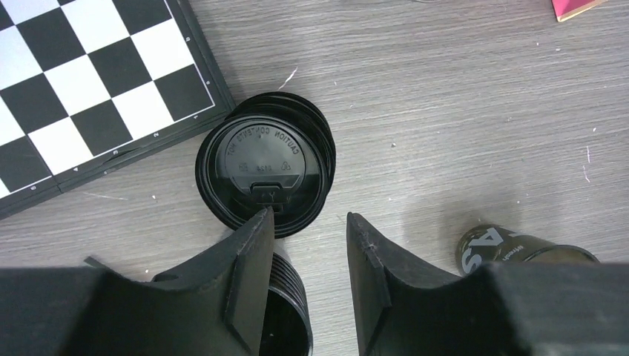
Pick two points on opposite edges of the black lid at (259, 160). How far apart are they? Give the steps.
Actual span ≈ 9.4 cm
Edge pixels: (200, 149), (333, 175)
Span in the image = √((333 - 200)² + (175 - 149)²) = 136 px
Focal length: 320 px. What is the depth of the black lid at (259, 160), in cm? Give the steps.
Distance = focal length × actual span / span in the image = 320 × 9.4 / 136 = 22.1 cm
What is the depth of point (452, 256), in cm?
33.0
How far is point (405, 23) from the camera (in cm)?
28.1
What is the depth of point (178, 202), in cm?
29.1
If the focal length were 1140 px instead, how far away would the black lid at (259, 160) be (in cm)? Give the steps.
Distance = focal length × actual span / span in the image = 1140 × 9.4 / 136 = 78.8 cm
